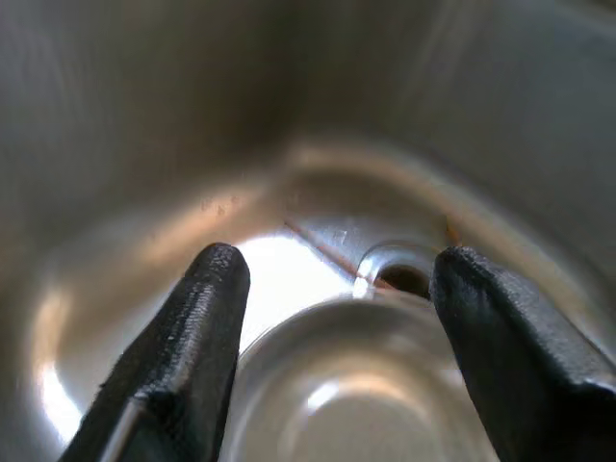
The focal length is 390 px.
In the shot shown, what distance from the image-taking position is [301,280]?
0.32 m

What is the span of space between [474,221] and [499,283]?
33.0 cm

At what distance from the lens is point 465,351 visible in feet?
0.28

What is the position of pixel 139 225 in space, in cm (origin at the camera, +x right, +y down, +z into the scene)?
(-12.4, 0.1, 28.5)

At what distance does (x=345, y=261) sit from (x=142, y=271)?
0.541 ft

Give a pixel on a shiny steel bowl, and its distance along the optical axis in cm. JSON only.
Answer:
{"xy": [352, 385], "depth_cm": 27.3}

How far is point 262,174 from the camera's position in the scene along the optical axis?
1.186ft

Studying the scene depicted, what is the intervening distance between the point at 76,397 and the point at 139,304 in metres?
0.07

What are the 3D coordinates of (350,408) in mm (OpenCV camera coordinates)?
(29, 125, 264)

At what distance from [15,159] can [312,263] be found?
0.711 feet

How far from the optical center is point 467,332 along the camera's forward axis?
0.09m

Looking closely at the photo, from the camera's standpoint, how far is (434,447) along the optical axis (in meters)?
0.26

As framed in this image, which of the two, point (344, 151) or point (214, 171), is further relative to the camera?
point (344, 151)

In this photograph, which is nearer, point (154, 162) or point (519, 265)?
point (154, 162)

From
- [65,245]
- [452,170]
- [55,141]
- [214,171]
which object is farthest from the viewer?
[452,170]

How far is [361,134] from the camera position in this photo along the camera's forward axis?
0.39 meters

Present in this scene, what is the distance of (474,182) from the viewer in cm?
37.5

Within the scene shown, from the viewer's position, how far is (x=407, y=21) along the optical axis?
31.1cm
